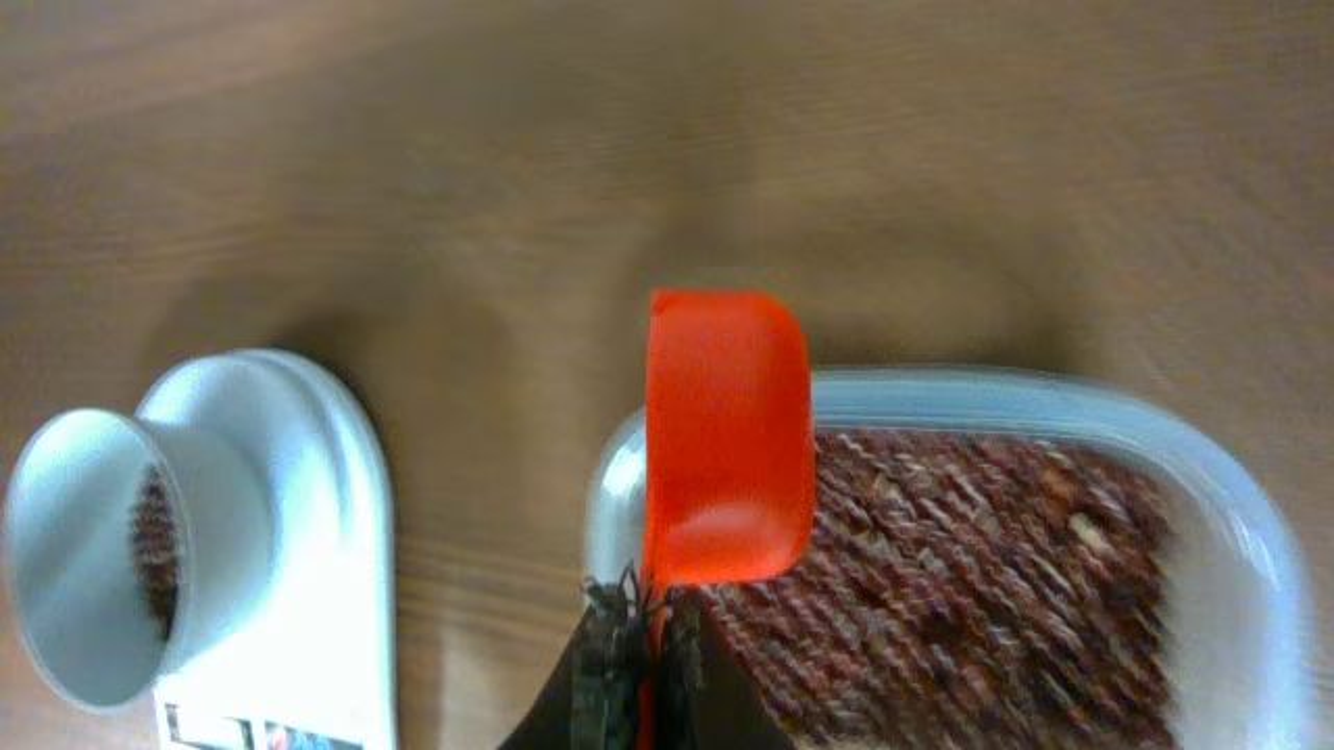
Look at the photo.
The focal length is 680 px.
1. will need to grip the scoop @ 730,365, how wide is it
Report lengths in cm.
2.6 cm
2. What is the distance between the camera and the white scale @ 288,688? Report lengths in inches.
12.3 in
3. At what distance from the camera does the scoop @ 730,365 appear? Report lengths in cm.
10.8 cm
